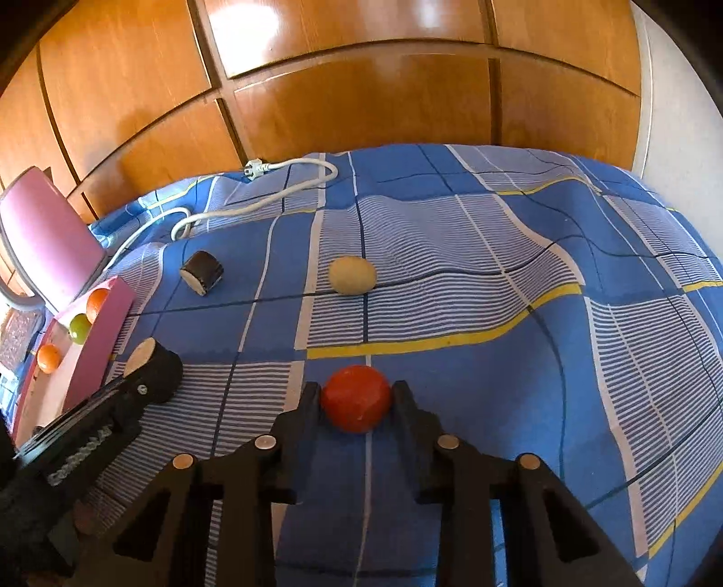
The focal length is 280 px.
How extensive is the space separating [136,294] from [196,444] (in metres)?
0.198

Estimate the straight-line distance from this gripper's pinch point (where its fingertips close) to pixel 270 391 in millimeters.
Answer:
46

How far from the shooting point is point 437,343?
0.455 ft

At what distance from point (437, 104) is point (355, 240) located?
0.918 feet

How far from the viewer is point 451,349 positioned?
135mm

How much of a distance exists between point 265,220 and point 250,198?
66 mm

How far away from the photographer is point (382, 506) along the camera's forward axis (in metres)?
0.091

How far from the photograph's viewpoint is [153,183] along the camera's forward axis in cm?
34.9

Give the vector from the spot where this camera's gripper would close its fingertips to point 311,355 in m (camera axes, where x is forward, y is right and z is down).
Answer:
(0.019, -0.025, -0.014)

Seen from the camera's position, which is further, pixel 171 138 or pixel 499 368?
pixel 171 138

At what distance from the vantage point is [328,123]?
0.322m

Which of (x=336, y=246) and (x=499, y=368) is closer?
(x=499, y=368)

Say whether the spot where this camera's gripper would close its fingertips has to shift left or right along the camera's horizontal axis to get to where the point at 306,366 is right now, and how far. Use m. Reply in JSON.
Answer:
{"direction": "left", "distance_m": 0.027}

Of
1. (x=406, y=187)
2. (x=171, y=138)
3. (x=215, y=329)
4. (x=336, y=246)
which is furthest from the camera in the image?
(x=171, y=138)

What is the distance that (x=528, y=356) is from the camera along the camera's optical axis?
0.114 meters

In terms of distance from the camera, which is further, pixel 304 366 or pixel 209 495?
pixel 304 366

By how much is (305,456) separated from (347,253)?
0.493 ft

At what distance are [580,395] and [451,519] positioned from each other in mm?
101

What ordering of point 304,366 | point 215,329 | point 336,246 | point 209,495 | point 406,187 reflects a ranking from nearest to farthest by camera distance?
point 209,495 < point 304,366 < point 215,329 < point 336,246 < point 406,187

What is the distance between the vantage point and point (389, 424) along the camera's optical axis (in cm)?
11.5

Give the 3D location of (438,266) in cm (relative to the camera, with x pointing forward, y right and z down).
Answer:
(17.5, 5.4, -3.1)

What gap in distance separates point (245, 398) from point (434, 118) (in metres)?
0.409

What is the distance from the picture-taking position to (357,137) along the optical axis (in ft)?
1.115

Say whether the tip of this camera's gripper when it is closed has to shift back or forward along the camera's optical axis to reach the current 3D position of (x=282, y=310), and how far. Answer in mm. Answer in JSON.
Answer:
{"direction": "forward", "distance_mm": 45}

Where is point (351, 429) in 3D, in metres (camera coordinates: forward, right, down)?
(0.107, -0.002, 0.047)

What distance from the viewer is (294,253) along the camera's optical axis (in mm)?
208

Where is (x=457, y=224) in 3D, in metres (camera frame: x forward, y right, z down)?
(0.202, 0.081, -0.072)
